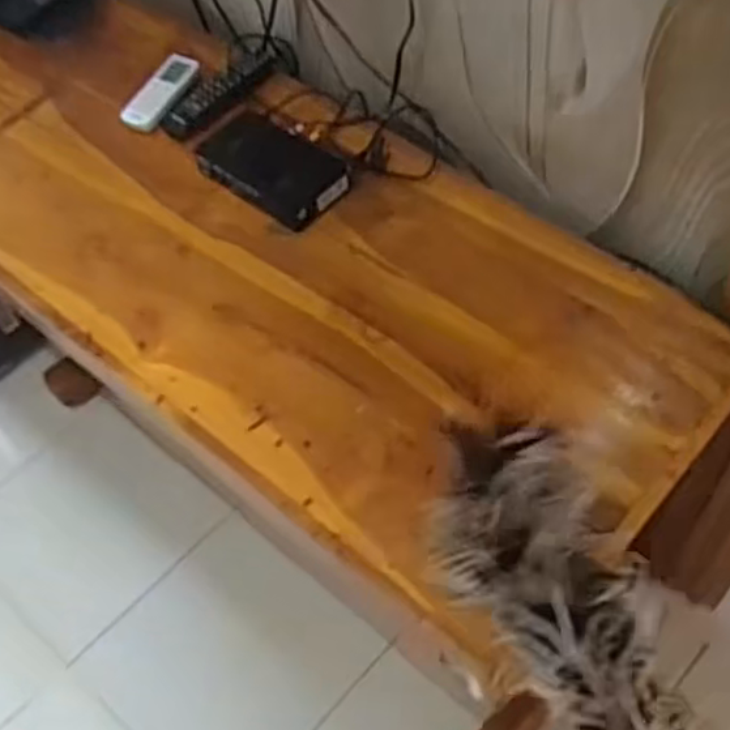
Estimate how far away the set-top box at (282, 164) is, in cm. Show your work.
Opposite edges: (218, 127), (335, 204)
Real size across the view ≈ 16.7 cm
Apparent size = √((335 - 218)² + (204 - 127)²) = 140 px
Focal length ≈ 860 px
Distance from the camera = focal length · real size / apparent size = 860 · 16.7 / 140 = 102.6 cm
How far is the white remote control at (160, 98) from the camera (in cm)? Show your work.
Opposite edges: (189, 57), (131, 129)
Real size across the view ≈ 12.0 cm
Apparent size = √((189 - 131)² + (129 - 57)²) = 92 px
Distance from the camera = focal length · real size / apparent size = 860 · 12.0 / 92 = 112.2 cm
